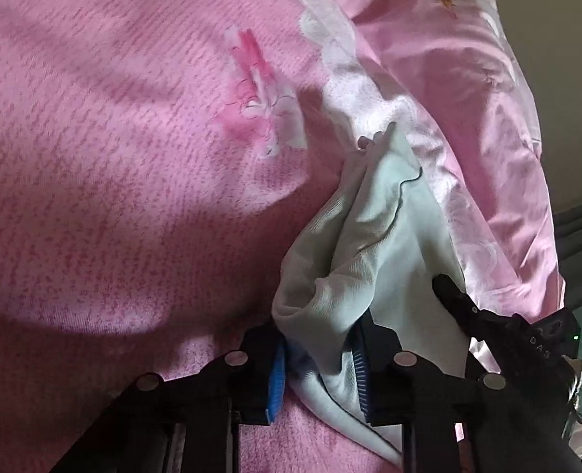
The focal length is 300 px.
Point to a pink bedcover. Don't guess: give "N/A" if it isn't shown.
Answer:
x=106, y=142
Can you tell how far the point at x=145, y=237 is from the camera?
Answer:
About 7.5 cm
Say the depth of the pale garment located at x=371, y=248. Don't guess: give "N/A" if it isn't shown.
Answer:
About 11.4 cm
